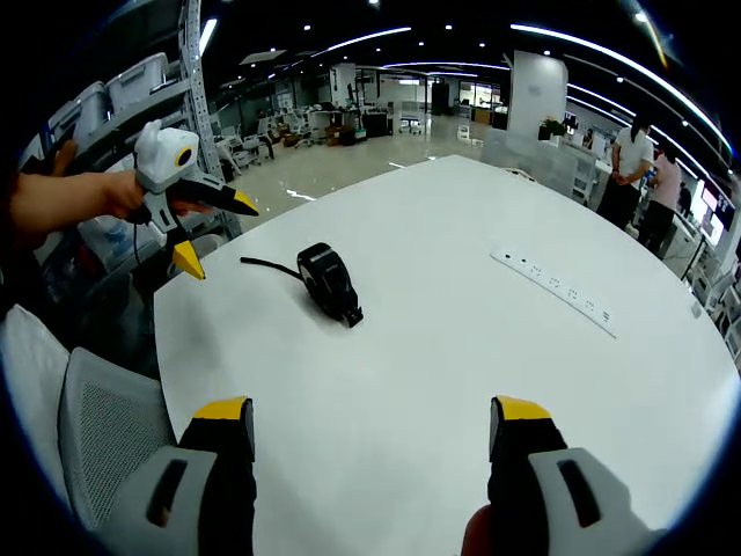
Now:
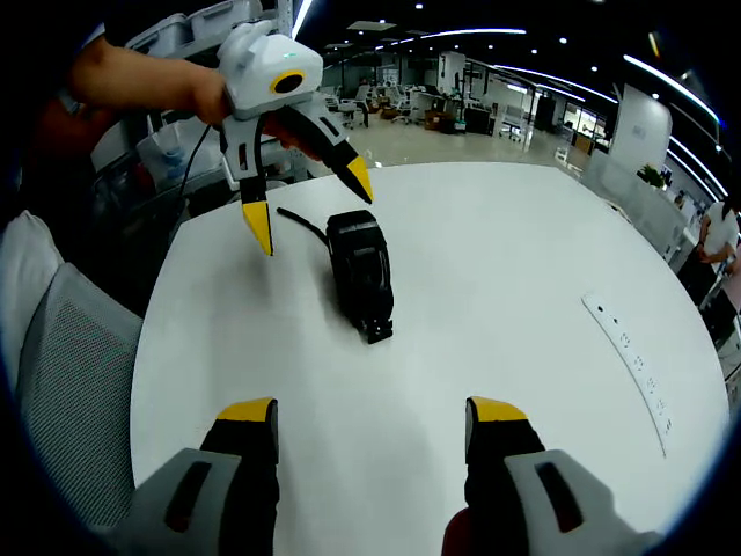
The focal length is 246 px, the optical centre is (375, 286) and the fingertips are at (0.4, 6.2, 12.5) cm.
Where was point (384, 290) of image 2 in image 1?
[349, 290]
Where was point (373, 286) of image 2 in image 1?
[342, 289]
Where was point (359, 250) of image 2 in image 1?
[328, 268]
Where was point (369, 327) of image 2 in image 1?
[347, 316]
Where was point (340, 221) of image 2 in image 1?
[308, 254]
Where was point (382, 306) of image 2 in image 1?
[350, 300]
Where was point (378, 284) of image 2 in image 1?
[344, 287]
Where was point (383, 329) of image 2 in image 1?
[356, 315]
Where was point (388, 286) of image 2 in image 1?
[350, 287]
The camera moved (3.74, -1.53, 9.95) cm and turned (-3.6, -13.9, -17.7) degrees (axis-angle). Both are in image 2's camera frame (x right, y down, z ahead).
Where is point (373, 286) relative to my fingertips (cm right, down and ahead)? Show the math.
In image 1: (342, 289)
Lens distortion: small
Corrected for the turn = (342, 289) rotated by (3.6, 13.9, 17.7) degrees = (404, 273)
Disparity in x = 404 - 373 = 31 px
Pixels from centre = 404 - 375 = 29 px
Depth = (focal length · move right - pixels from centre · move ahead) / disparity = (246 · 3.74 - 29 · 9.95) / 31 = (920.04 - 288.55) / 31 = 631.49 / 31 = 20.4 cm
Right of the camera = (x - centre x) · depth / focal length = (373 - 375) · 20.4 / 246 = -0.2 cm
Down from the camera = (y - centre y) · depth / focal length = (286 - 286) · 20.4 / 246 = 0.0 cm
Offset = (right, down, depth) - fingertips = (-0.2, 0.0, 20.4) - (0.4, 6.2, 12.5) = (-0.6, -6.2, 7.9) cm
Between the fingers? no
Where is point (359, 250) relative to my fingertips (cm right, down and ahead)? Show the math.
In image 1: (328, 268)
Lens distortion: small
Corrected for the turn = (328, 268) rotated by (3.6, 13.9, 17.7) degrees = (397, 249)
Disparity in x = 397 - 359 = 38 px
Pixels from centre = 397 - 375 = 22 px
Depth = (focal length · move right - pixels from centre · move ahead) / disparity = (246 · 3.74 - 22 · 9.95) / 38 = (920.04 - 218.9) / 38 = 701.14 / 38 = 18.5 cm
Right of the camera = (x - centre x) · depth / focal length = (359 - 375) · 18.5 / 246 = -1.2 cm
Down from the camera = (y - centre y) · depth / focal length = (250 - 286) · 18.5 / 246 = -2.7 cm
Offset = (right, down, depth) - fingertips = (-1.2, -2.7, 18.5) - (0.4, 6.2, 12.5) = (-1.6, -8.9, 6.0) cm
Between the fingers? no
